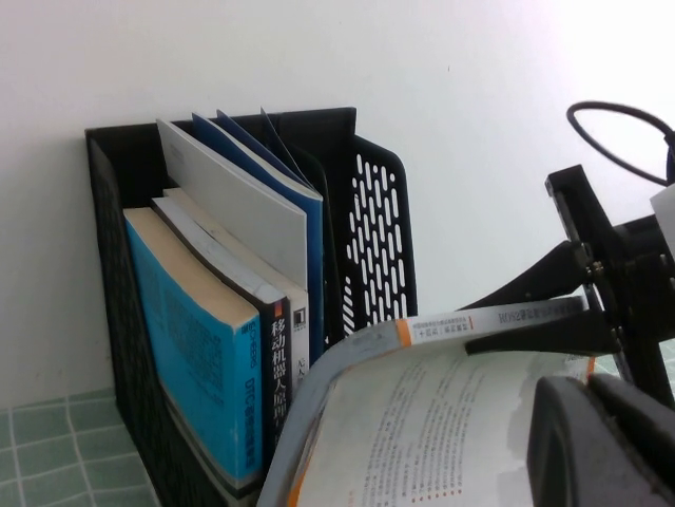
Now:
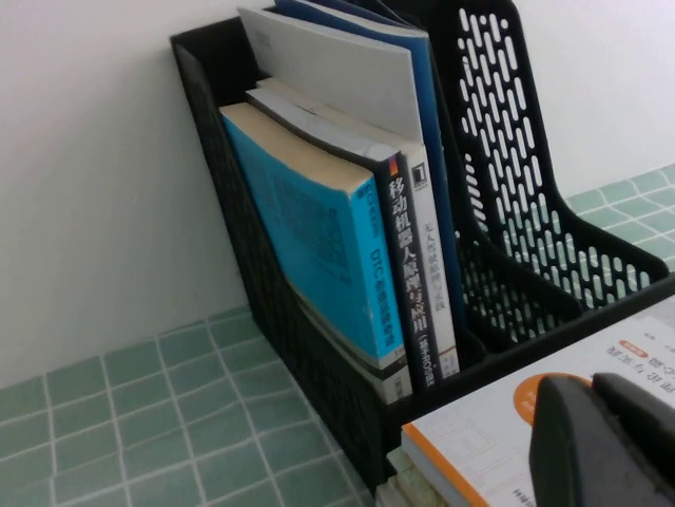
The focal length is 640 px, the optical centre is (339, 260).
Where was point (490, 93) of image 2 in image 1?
[374, 231]
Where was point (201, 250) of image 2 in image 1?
[76, 330]
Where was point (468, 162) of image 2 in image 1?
[347, 284]
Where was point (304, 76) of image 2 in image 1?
[210, 199]
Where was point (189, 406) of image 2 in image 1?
[33, 491]
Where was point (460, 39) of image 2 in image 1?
[354, 179]
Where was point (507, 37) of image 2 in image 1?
[393, 189]
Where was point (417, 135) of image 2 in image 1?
[302, 282]
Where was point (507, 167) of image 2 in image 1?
[380, 297]
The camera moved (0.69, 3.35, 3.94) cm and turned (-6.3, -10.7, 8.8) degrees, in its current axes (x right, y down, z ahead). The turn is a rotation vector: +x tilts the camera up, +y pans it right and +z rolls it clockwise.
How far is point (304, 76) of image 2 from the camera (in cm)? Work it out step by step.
In image 1: (210, 199)
Lens distortion: small
With the camera's turn undone = (210, 199) rotated by (6.3, 10.7, -8.8) degrees = (317, 140)
Parallax in y = 140 − 76 = 64 px
Pixels from centre = 140 − 260 = -120 px
Depth = (focal length × move down − pixels from centre × move ahead) ÷ parallax = (640 × 3.35 − (-120) × 3.94) ÷ 64 = (2144 − (-472.8)) ÷ 64 = 2616.8 ÷ 64 = 40.9 cm
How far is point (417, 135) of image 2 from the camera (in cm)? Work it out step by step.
In image 1: (302, 282)
Lens distortion: small
With the camera's turn undone = (302, 282) rotated by (6.3, 10.7, -8.8) degrees = (420, 208)
Parallax in y = 208 − 135 = 73 px
Pixels from centre = 208 − 260 = -52 px
Depth = (focal length × move down − pixels from centre × move ahead) ÷ parallax = (640 × 3.35 − (-52) × 3.94) ÷ 73 = (2144 − (-204.88)) ÷ 73 = 2348.88 ÷ 73 = 32.2 cm
